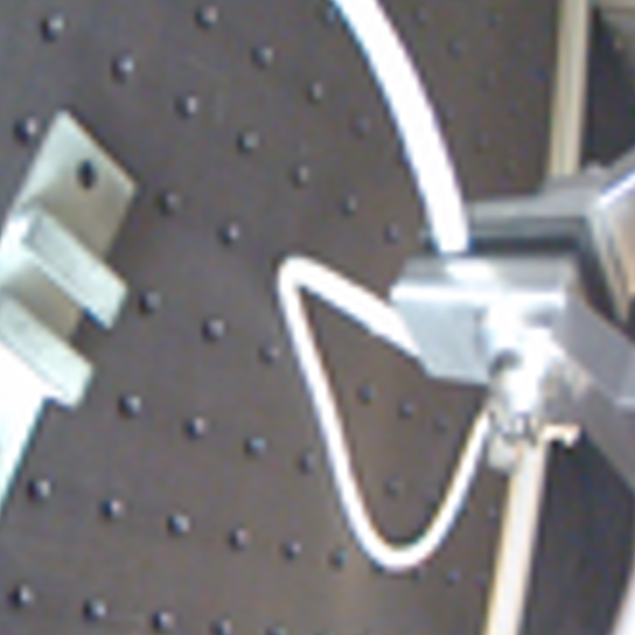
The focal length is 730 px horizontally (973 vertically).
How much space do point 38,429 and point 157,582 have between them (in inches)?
2.22

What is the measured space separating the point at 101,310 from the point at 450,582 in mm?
210

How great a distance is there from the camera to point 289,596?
0.265 m

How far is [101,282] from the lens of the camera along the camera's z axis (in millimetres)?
184

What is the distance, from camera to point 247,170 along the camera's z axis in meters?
0.248

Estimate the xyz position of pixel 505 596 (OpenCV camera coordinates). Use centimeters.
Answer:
(9.8, 10.8, 36.1)

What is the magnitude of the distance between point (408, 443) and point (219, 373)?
0.098 metres

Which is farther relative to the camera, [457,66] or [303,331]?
[457,66]

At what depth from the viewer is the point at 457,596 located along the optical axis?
33.3cm

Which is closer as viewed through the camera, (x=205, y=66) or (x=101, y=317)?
(x=101, y=317)

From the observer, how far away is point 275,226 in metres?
0.256

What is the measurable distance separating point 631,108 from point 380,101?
563 millimetres

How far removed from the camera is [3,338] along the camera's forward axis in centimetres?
16.7

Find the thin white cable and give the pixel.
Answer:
[394, 101]

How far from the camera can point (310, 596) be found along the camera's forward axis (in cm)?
27.2

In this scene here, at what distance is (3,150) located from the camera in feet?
0.627

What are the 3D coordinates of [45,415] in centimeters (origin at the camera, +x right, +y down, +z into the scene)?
(-7.9, 2.2, 20.2)

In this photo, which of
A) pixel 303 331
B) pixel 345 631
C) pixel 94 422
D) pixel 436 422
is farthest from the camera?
pixel 436 422
